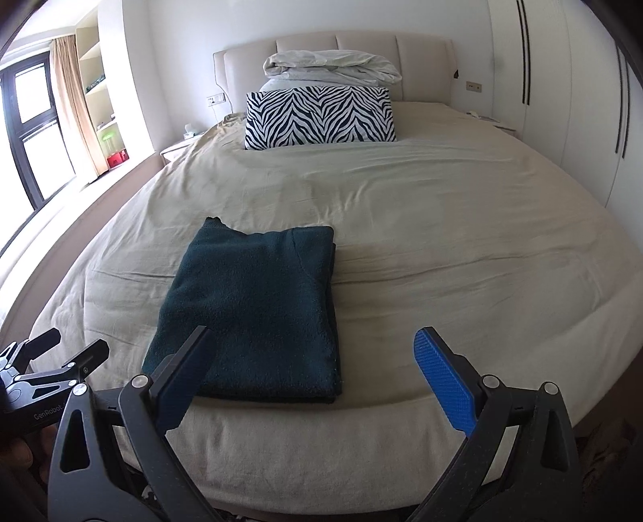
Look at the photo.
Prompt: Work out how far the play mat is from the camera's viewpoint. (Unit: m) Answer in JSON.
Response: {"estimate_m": null}

Prompt: Give a pixel on the padded cream headboard, and its distance along the optical axis in m. Answer in JSON.
Response: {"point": [361, 48], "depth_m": 1.321}

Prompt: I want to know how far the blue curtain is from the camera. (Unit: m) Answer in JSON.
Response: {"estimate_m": null}

